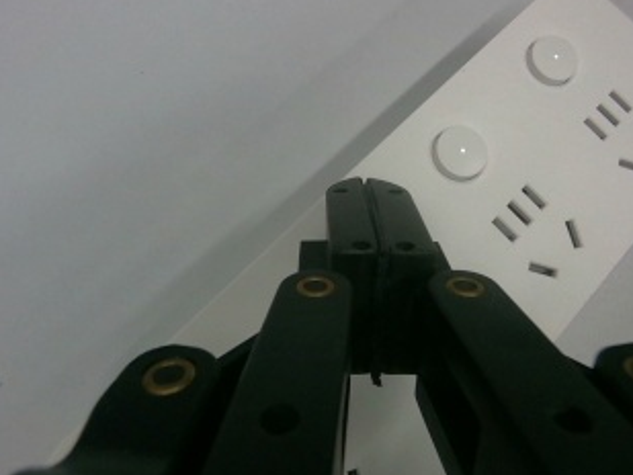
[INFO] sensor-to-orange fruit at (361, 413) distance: not in the image
